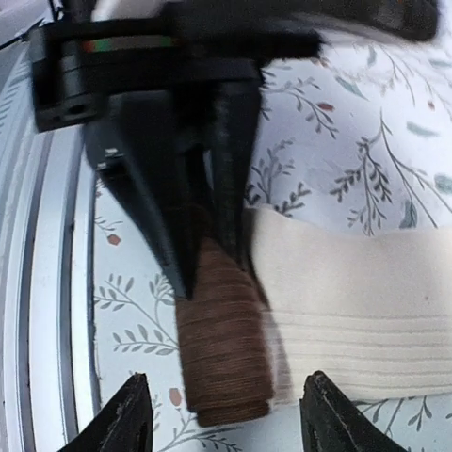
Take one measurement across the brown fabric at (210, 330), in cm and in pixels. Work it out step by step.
Actual span ~ 3.2 cm
Opposite edges: (178, 335), (261, 324)
Span in pixels = sqrt((261 - 178)**2 + (335 - 324)**2) = 84 px
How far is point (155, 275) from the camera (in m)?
0.155
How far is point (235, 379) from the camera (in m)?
0.101
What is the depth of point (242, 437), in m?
0.116
